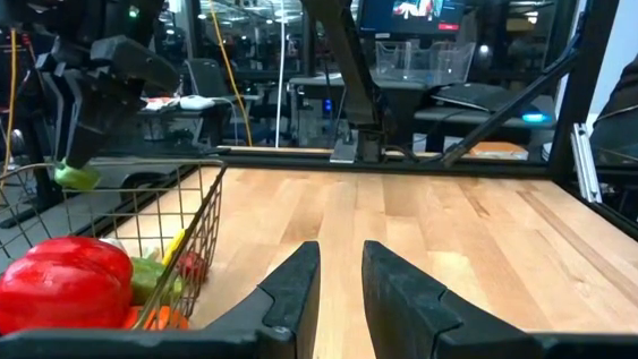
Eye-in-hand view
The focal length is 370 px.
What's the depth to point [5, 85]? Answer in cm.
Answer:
184.7 centimetres
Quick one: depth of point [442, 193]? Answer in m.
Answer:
0.644 metres
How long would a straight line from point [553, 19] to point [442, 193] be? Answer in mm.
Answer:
3438 millimetres
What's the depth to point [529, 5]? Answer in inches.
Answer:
126.4 inches
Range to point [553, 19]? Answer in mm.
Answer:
3219 millimetres
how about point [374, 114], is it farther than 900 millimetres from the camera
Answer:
no
